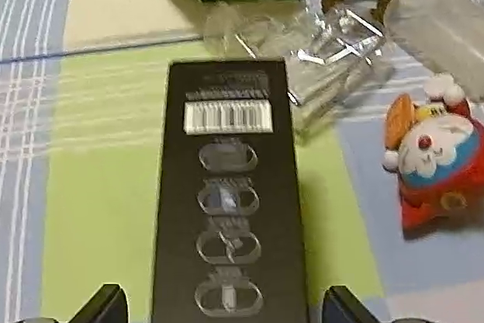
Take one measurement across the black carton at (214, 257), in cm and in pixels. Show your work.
Actual size ≈ 4.0 cm
Edge pixels: (154, 257), (303, 257)
Size in pixels = 303 − 154 = 149 px
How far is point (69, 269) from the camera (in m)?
0.254
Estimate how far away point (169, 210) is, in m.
0.167
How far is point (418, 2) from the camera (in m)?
0.345
